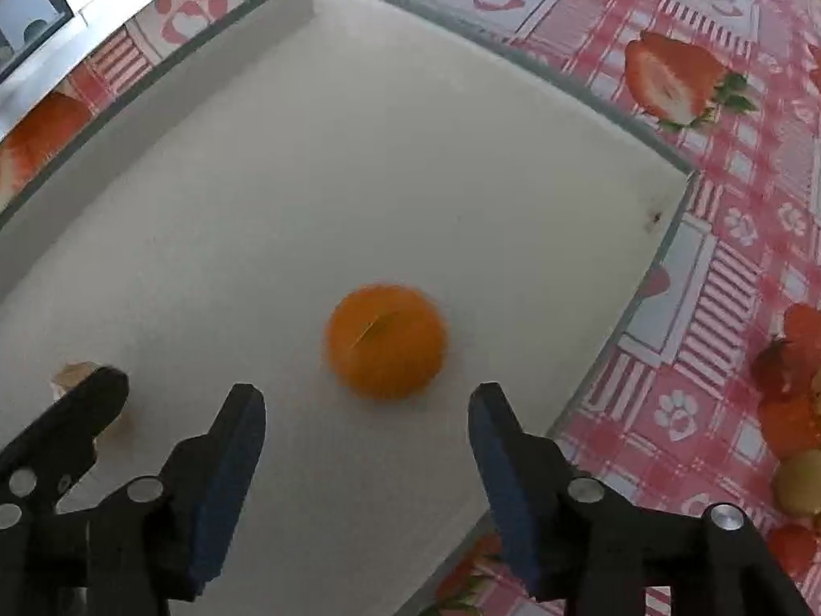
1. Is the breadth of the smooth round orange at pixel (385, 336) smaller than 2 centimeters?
No.
